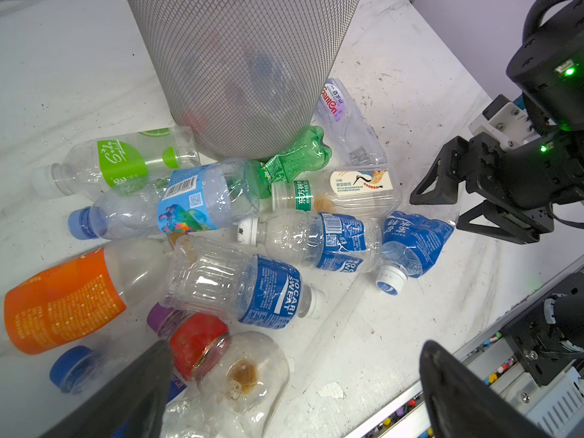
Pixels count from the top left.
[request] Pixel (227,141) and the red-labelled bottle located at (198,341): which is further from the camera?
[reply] Pixel (227,141) lies farther out.
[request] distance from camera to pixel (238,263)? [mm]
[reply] About 233 millimeters.
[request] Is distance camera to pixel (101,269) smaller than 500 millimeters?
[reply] Yes
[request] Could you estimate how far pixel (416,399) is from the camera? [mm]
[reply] 285 millimeters or so.
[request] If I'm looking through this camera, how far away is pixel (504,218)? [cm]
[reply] That's 24.0 centimeters.
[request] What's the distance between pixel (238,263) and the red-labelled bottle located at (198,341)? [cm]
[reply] Looks like 7.3 centimeters.
